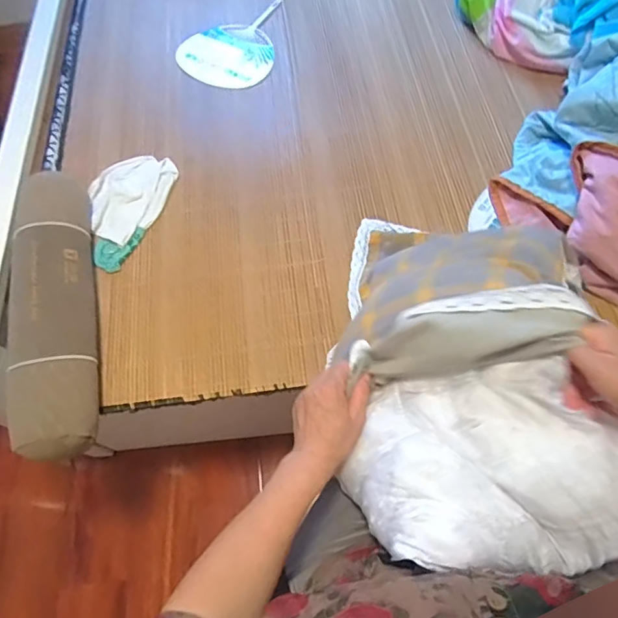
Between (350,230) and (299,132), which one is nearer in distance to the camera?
(350,230)

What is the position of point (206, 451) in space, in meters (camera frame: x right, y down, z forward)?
(-0.233, 0.325, 1.093)

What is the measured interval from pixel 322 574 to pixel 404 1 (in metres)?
1.204

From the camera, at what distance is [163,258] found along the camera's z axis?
863 mm

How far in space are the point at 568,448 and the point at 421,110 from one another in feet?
2.506

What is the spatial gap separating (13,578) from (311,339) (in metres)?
0.860

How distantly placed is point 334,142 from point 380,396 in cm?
59.9

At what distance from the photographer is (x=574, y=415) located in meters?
0.436

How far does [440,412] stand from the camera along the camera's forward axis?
481mm

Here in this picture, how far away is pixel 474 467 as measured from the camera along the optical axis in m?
0.456

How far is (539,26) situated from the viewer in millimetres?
980

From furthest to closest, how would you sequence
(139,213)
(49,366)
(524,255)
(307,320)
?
(139,213), (307,320), (49,366), (524,255)

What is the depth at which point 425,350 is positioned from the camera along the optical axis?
0.499 metres

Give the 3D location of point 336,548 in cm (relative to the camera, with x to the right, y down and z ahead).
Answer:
(3.0, 26.0, 52.0)

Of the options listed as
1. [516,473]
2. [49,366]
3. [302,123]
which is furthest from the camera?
[302,123]

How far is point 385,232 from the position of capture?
832 millimetres

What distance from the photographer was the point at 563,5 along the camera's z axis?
954mm

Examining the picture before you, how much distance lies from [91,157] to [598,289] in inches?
37.29

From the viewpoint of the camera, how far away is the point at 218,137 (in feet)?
3.191

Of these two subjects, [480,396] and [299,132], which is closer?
[480,396]

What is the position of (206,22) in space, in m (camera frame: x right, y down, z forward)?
(-0.244, -0.681, 1.140)

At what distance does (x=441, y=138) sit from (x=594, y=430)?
679mm

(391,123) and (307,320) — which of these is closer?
(307,320)
